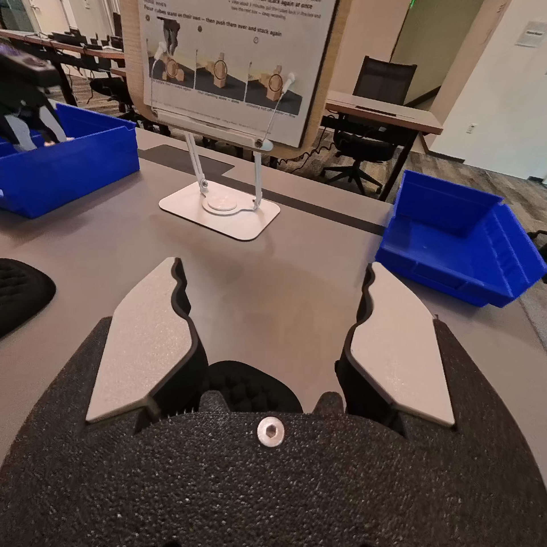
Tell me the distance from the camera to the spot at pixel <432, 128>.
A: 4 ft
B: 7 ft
A
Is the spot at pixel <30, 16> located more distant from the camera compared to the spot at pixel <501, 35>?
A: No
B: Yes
B
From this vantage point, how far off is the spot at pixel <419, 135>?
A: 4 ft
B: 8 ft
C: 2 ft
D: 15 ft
D
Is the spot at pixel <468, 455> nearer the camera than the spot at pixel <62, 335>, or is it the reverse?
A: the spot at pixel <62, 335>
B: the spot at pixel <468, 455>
B
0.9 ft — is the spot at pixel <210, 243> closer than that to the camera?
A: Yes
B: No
B
